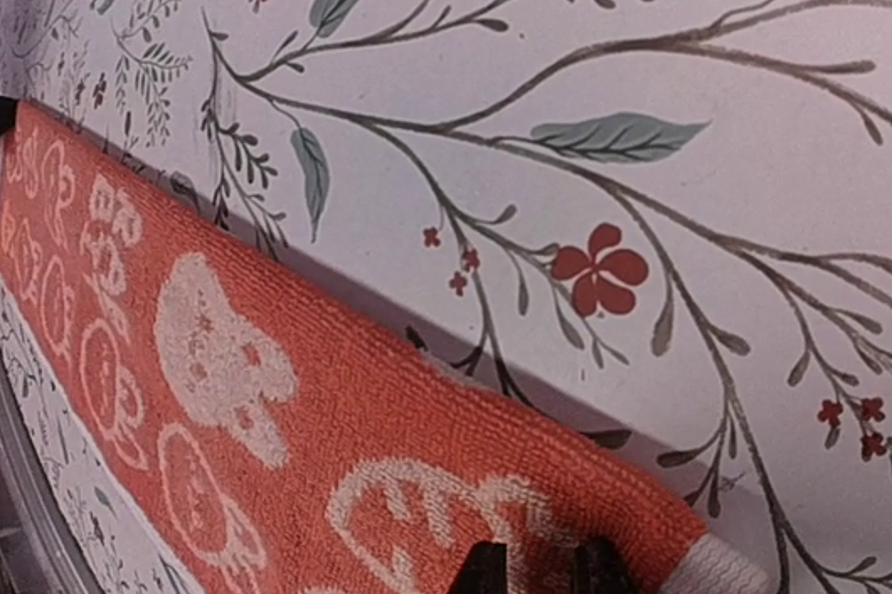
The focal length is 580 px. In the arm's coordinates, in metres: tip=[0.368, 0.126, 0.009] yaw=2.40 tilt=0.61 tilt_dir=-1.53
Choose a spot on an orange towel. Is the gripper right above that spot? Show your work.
Orange towel: at (322, 475)
Going straight down, the gripper lands at: (541, 561)
Error right in the picture ≈ -0.056 m
Error up in the picture ≈ 0.006 m
Picture right, in the arm's axes = (cos(yaw), sin(yaw)) = (cos(2.40), sin(2.40)) = (-0.737, 0.675)
Picture up, in the arm's axes = (-sin(yaw), cos(yaw)) = (-0.675, -0.737)
Move = error right · picture right + error up · picture up = -0.056 · (-0.737, 0.675) + 0.006 · (-0.675, -0.737) = (0.037, -0.042) m
New position = tip + move = (0.368, 0.126) + (0.037, -0.042) = (0.405, 0.084) m
Distance to move = √(0.037² + (-0.042)²) = 0.056 m
Lined up (within 0.02 m)? 0.056 ≥ 0.02, so no
